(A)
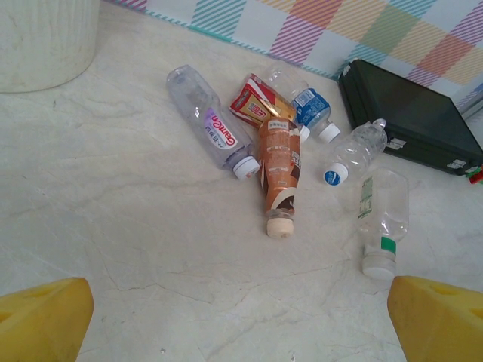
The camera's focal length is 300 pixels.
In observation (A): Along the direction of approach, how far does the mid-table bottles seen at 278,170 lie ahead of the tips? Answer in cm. The along-axis distance from the fingertips to the mid-table bottles seen at 278,170 works out to 28.1 centimetres.
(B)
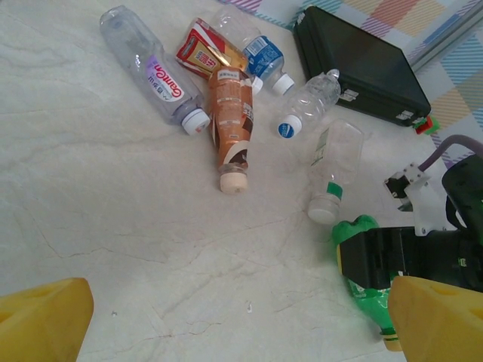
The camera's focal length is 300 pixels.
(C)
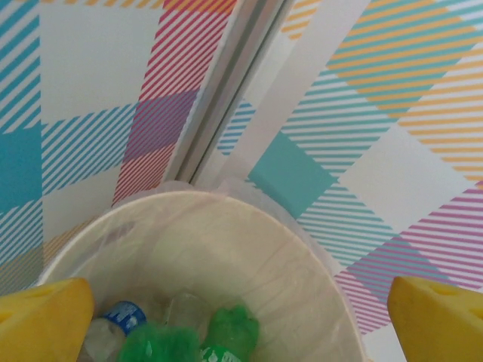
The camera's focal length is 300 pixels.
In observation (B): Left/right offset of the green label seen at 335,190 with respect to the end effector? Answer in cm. For the fingers to line up with the green label seen at 335,190, the hand should shift 13.4 centimetres to the right.
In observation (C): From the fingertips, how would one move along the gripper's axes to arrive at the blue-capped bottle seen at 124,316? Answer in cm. To bring the fingertips to the blue-capped bottle seen at 124,316, the gripper must move 12.3 centimetres to the left, 20.0 centimetres down and 15.6 centimetres forward.
